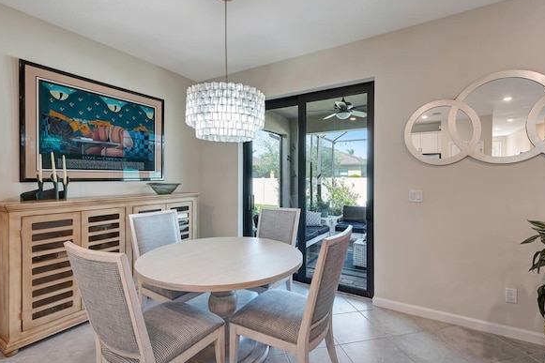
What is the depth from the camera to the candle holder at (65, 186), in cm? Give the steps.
Opposite edges: (65, 173), (62, 199)
Physical size across the view ≈ 22.4 cm
Apparent size = √((65 − 62)² + (199 − 173)²) = 26 px
Focal length ≈ 260 px
Distance = focal length × physical size / apparent size = 260 × 22.4 / 26 = 224.0 cm
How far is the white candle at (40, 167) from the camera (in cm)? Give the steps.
Opposite edges: (40, 153), (40, 181)
Physical size across the view ≈ 23.2 cm
Apparent size = 181 − 153 = 28 px
Distance = focal length × physical size / apparent size = 260 × 23.2 / 28 = 215.4 cm
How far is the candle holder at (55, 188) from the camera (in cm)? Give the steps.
Opposite edges: (54, 173), (56, 199)
Physical size across the view ≈ 21.6 cm
Apparent size = √((56 − 54)² + (199 − 173)²) = 26 px
Distance = focal length × physical size / apparent size = 260 × 21.6 / 26 = 216.0 cm
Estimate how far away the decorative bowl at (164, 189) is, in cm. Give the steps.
Opposite edges: (147, 184), (180, 184)
Physical size across the view ≈ 39.2 cm
Apparent size = 180 − 147 = 33 px
Distance = focal length × physical size / apparent size = 260 × 39.2 / 33 = 308.8 cm
